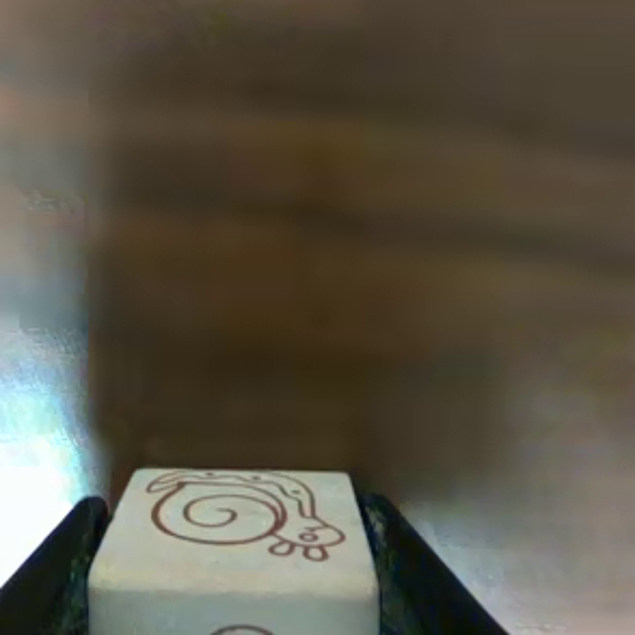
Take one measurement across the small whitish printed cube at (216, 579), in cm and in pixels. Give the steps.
True size ≈ 2.9 cm
Endpoints: (91, 579), (374, 579)
Size in the image = 374 - 91 = 283 px
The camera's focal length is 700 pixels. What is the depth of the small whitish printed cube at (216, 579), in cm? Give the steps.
Distance = focal length × true size / size in the image = 700 × 2.9 / 283 = 7.2 cm
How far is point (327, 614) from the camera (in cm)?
7.1
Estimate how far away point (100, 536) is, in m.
0.09
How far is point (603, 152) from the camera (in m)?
0.09
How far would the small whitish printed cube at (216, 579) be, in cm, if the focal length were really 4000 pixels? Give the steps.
Distance = focal length × true size / size in the image = 4000 × 2.9 / 283 = 41.0 cm
